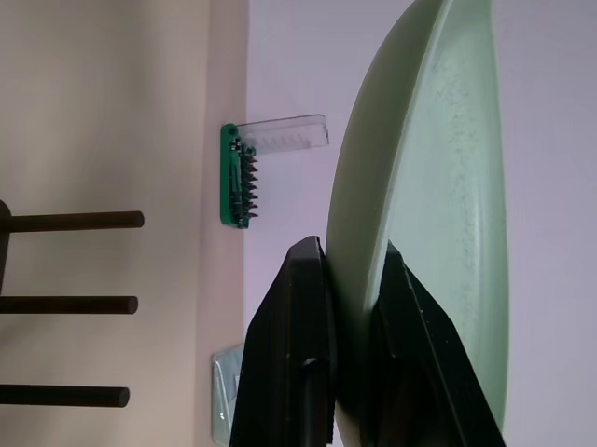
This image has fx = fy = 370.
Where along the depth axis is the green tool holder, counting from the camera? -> Around 575 mm.
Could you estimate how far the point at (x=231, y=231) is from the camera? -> Around 591 mm.
